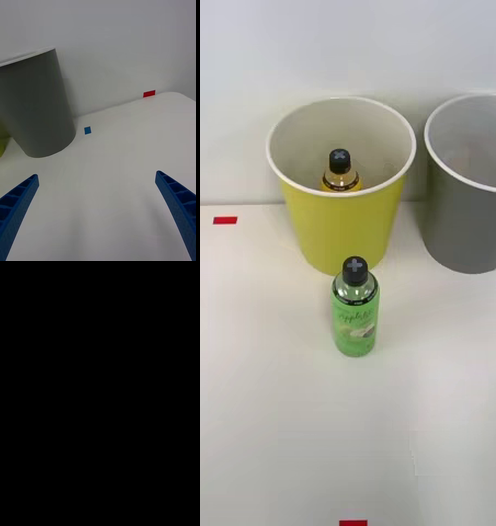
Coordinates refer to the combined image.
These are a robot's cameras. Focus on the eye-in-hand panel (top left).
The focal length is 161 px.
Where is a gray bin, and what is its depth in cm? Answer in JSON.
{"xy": [36, 110], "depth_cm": 33.9}
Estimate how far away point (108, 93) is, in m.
0.536
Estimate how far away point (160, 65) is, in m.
0.517
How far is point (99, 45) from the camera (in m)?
0.451
